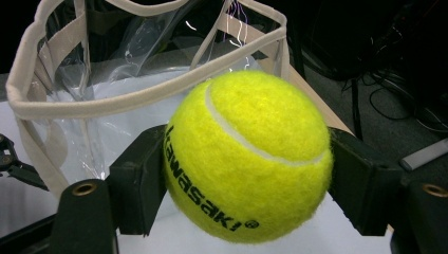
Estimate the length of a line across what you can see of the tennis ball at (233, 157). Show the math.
Actual size: about 6.0 cm
Edge pixels: (164, 157), (332, 157)
Size in the image = 332 - 164 = 168 px
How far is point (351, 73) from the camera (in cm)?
149.6
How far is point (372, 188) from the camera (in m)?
0.07
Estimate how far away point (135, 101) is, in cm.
12.6
